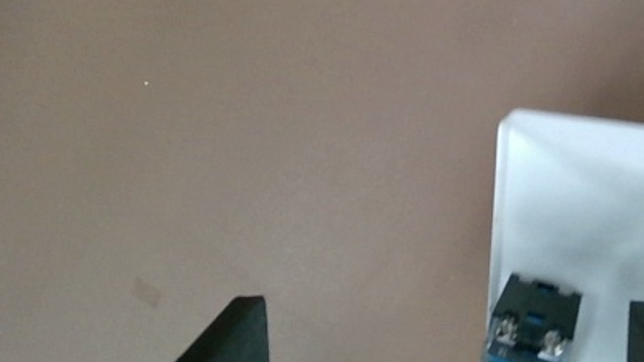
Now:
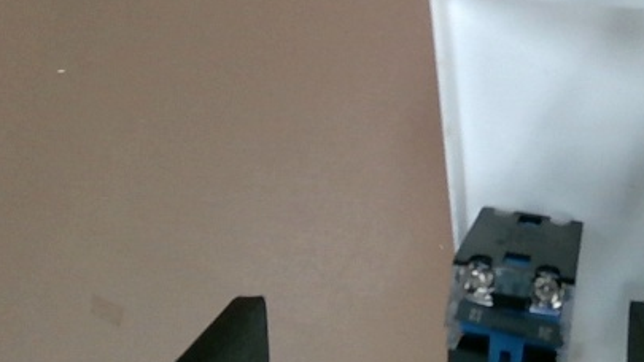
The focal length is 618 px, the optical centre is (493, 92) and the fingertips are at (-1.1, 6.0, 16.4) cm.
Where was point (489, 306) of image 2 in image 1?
[512, 347]
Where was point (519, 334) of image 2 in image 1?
out of view
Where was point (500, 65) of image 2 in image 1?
[542, 179]
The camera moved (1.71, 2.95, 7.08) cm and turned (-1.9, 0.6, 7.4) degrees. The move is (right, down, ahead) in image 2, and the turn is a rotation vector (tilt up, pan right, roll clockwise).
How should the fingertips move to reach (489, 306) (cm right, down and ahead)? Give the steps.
Match in image 1: (512, 347)
Lens distortion: small
Corrected for the turn = (512, 347) rotated by (1.9, -0.6, -7.4) degrees = (536, 319)
Parallax in x = 536 - 489 = 47 px
Pixels from centre = 536 - 493 = 43 px
Depth = (focal length * move right - pixels from centre * move ahead) / parallax = (618 * 1.71 - 43 * 7.08) / 47 = (1056.78 - 304.44) / 47 = 752.34 / 47 = 16.0 cm
Right of the camera = (x - centre x) * depth / focal length = (489 - 493) * 16.0 / 618 = -0.1 cm
Down from the camera = (y - centre y) * depth / focal length = (306 - 92) * 16.0 / 618 = 5.5 cm
From the fingertips = (right, down, depth) - fingertips = (-0.1, 5.5, 16.0) - (-1.1, 6.0, 16.4) = (1.0, -0.5, -0.4) cm
Between the fingers? yes
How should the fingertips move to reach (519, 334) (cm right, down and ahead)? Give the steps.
Match in image 1: out of view, so can't triangulate
Depth by eye ≈ 16.4 cm
Right of the camera = (x - centre x) * depth / focal length = (519 - 493) * 16.4 / 618 = 0.7 cm
Down from the camera = (y - centre y) * depth / focal length = (334 - 92) * 16.4 / 618 = 6.4 cm
From the fingertips = (right, down, depth) - fingertips = (0.7, 6.4, 16.4) - (-1.1, 6.0, 16.4) = (1.8, 0.4, 0.0) cm
Between the fingers? yes
